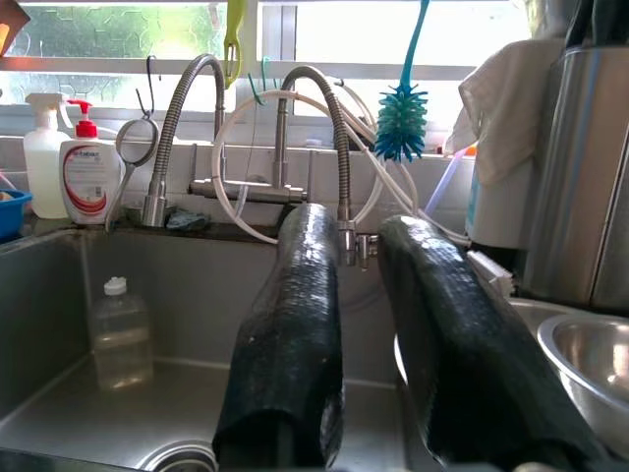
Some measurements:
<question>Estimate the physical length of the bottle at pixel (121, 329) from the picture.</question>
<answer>around 6.6 in</answer>
